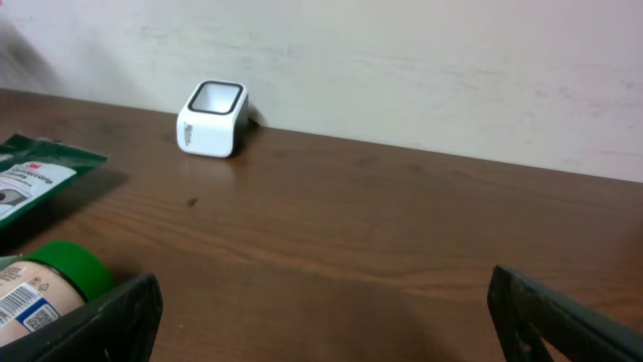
jaw tips to the green-lidded jar at pixel (58, 278) forward along the approach axis (inches): 3.8
the green-lidded jar at pixel (58, 278) side relative to gripper (left/right): left
